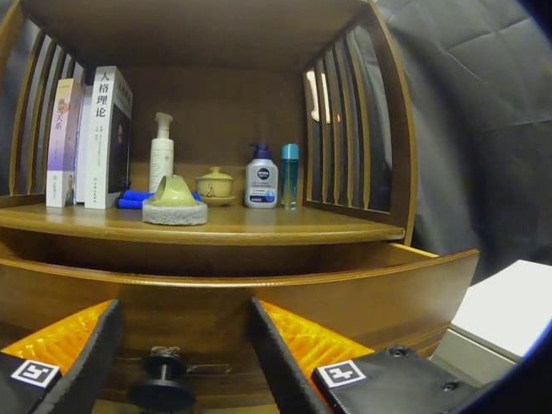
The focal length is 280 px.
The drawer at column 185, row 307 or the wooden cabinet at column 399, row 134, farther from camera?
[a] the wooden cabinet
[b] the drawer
a
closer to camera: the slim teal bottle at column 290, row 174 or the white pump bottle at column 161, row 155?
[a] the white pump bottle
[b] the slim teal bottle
a
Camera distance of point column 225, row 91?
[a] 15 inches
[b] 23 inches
b
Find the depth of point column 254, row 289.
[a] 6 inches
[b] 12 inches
a
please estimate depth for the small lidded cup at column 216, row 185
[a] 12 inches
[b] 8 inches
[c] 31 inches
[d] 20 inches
d
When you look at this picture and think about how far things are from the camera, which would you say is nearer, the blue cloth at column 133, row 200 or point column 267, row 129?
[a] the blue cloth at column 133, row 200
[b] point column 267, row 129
a
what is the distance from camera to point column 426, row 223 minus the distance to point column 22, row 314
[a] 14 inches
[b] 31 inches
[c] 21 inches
b
